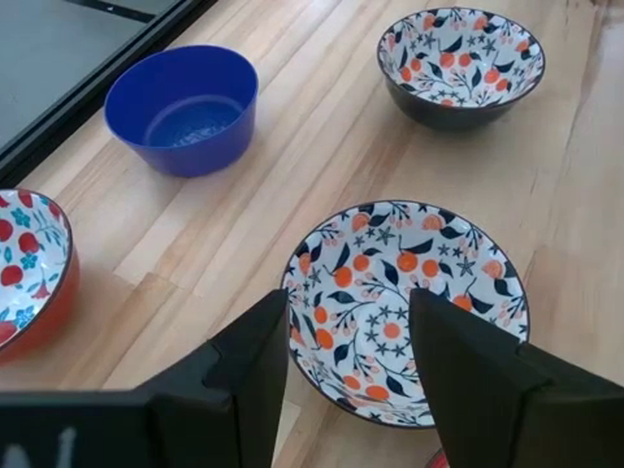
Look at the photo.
**Question:** Please determine how far apart pixel (204,219) and pixel (255,147) are. Answer in mm. Reply in plain English.
**Answer:** Around 77 mm.

**Question:** Which is closest to the camera between pixel (176,167) and pixel (346,272)? Reply in plain English.
**Answer:** Pixel (346,272) is the nearer one.

**Question:** How much distance separates the camera from pixel (204,219)? Answer in mm. Reply in plain English.
**Answer:** Its depth is about 312 mm.

**Question:** What's the depth of pixel (337,55) in this frame? Answer in mm. Reply in plain English.
**Answer:** Pixel (337,55) sits about 407 mm away.

